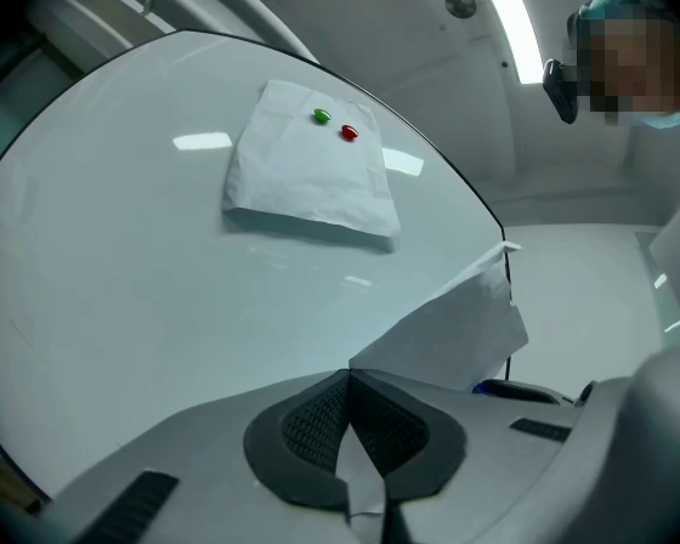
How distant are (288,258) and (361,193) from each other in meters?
0.128

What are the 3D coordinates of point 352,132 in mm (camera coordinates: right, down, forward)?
(18, -221, 252)

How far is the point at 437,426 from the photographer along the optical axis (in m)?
0.045

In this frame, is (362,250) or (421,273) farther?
(421,273)

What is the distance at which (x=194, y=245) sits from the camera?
13.6cm

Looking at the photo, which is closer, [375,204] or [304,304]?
[304,304]

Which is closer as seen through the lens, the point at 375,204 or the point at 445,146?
the point at 375,204

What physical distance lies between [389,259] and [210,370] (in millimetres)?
218

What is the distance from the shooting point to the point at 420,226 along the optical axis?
27.2cm

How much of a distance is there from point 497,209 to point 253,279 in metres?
2.258

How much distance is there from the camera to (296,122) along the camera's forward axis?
8.60 inches

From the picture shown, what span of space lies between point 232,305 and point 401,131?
0.458m

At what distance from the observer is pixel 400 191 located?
0.893 feet

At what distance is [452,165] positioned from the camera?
1.405ft

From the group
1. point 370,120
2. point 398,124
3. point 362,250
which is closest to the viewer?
point 362,250

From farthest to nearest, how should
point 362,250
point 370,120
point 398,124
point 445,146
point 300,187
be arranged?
point 445,146 > point 398,124 > point 370,120 > point 362,250 > point 300,187

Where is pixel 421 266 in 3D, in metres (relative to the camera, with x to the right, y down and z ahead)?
(0.118, -0.009, 0.250)

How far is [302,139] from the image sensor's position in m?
0.213

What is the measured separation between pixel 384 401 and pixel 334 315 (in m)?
0.109

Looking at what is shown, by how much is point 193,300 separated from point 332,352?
130 millimetres

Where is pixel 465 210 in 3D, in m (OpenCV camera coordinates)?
(0.301, -0.151, 0.378)

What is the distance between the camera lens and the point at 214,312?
0.431 ft

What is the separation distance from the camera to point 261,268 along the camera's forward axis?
157mm
